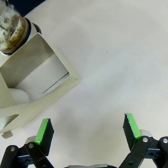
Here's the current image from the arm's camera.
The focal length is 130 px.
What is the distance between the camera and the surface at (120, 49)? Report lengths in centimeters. Roughly 24.3 cm from the viewpoint.
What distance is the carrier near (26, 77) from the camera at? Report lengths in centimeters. Somewhere near 26.4 cm.
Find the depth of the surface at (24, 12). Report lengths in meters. About 0.291 m.
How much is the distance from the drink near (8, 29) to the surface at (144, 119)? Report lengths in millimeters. I'd say 299 mm.
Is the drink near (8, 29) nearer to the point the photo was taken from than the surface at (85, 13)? yep
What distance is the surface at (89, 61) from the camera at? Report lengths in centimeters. Approximately 24.9 cm.
